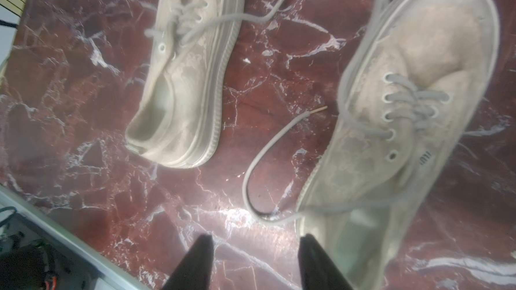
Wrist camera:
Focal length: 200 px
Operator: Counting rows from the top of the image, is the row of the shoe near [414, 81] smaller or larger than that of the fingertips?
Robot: The row number is smaller for the shoe near [414, 81].
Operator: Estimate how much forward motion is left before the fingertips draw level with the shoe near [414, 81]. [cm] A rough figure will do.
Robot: Looks like 10 centimeters.
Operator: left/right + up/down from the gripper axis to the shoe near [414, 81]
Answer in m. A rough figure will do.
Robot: Shift 0.13 meters right and 0.05 meters up.
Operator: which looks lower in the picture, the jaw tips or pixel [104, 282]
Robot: Pixel [104, 282] is lower in the picture.
